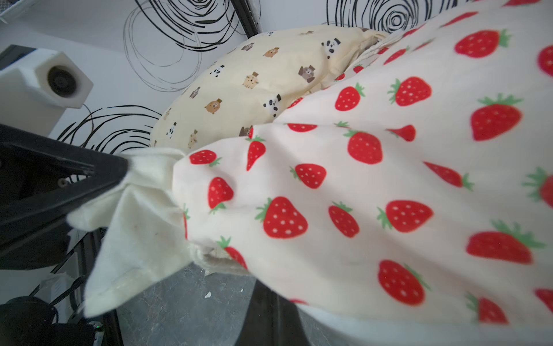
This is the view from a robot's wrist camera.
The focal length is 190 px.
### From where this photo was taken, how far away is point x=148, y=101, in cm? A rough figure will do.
That's 53 centimeters.

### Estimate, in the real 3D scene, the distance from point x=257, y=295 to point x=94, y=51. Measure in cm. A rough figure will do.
It's about 61 centimeters.

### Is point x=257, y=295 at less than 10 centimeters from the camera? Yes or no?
yes

